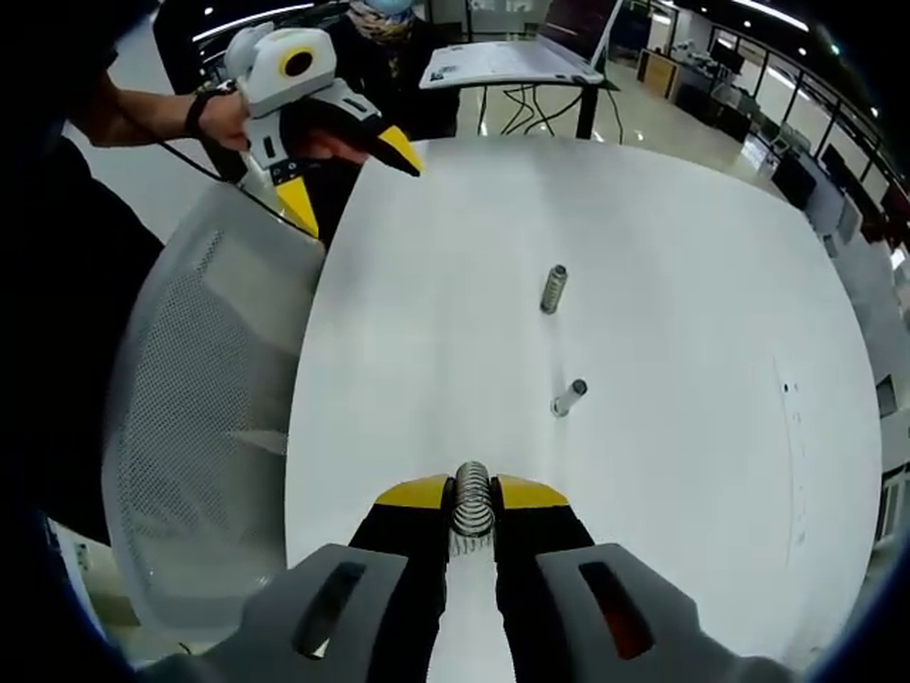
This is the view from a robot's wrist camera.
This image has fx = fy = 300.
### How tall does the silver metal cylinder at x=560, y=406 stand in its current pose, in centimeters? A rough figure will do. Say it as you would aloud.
six centimetres

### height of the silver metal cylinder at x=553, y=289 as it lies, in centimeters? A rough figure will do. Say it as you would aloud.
six centimetres

